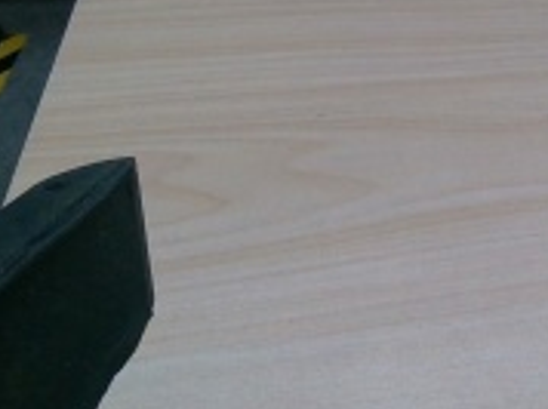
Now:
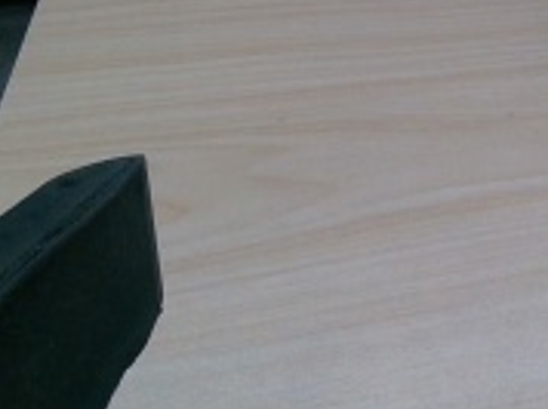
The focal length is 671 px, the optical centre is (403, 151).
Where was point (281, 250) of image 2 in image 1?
[320, 245]
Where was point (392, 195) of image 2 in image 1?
[430, 194]
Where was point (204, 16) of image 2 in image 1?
[243, 10]
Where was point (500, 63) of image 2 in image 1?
[538, 65]
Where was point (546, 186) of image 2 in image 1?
out of view
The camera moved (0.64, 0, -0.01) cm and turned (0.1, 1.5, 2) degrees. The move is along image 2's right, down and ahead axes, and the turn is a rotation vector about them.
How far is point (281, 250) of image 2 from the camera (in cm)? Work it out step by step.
Same point in image 1: (320, 245)
Lens distortion: small
With the camera's turn undone = (320, 245) rotated by (-0.1, -1.5, -2) degrees = (305, 250)
Shift in x = 305 - 281 = 24 px
Pixels from centre = 305 - 403 = -98 px
Depth = (focal length * move right - pixels from centre * move ahead) / shift = (671 * 0.64 - (-98) * (-0.01)) / 24 = (429.44 - 0.98) / 24 = 428.46 / 24 = 17.9 cm
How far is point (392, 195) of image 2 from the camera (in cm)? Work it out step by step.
Same point in image 1: (430, 194)
Lens distortion: small
With the camera's turn undone = (430, 194) rotated by (-0.1, -1.5, -2) degrees = (414, 194)
Shift in x = 414 - 392 = 22 px
Pixels from centre = 414 - 403 = 11 px
Depth = (focal length * move right - pixels from centre * move ahead) / shift = (671 * 0.64 - 11 * (-0.01)) / 22 = (429.44 - (-0.11)) / 22 = 429.55 / 22 = 19.5 cm
